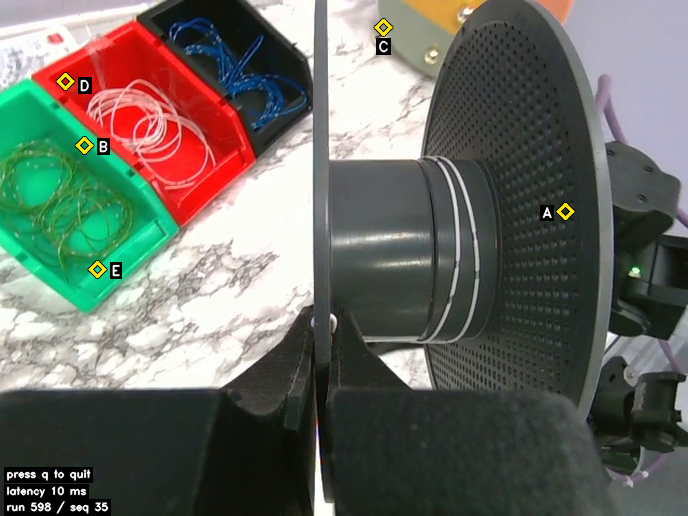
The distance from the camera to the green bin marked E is 389 millimeters.
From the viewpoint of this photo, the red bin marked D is 402 millimeters away.
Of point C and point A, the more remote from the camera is point C.
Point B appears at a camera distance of 394 millimeters.
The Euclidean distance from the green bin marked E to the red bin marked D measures 186 millimeters.
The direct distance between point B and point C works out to 430 millimeters.
